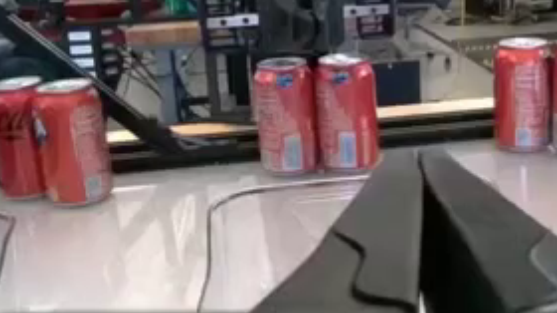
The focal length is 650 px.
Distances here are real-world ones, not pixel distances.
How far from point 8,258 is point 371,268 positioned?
0.58 m

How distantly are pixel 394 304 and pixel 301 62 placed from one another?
62.8 cm

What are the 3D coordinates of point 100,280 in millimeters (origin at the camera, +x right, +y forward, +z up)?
(-135, 532, -93)

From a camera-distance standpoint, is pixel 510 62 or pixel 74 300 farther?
pixel 510 62

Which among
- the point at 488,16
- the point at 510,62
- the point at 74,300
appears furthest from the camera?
the point at 488,16

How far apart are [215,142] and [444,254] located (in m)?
0.71

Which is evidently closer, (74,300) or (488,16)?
(74,300)

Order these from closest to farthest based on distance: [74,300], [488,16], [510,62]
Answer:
[74,300] < [510,62] < [488,16]

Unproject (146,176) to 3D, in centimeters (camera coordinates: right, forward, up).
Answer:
(-14.4, 74.7, -2.0)

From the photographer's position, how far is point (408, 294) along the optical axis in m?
0.06

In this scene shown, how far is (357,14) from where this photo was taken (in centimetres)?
62.6

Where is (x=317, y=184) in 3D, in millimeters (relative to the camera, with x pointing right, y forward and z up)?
(41, 669, -27)

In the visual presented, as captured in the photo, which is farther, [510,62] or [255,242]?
[510,62]

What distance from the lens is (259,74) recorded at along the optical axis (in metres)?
0.69

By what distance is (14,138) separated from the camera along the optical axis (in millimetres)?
716

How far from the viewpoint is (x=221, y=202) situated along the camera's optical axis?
64.9 cm

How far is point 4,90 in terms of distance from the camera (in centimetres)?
71.7

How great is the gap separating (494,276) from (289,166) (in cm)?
64.4

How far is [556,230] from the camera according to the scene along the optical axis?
0.53 metres

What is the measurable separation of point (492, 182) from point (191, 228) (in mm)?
293

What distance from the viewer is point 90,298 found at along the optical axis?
1.676 ft

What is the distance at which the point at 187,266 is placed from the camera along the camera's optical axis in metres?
0.54

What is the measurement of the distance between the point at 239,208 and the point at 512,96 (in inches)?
12.69
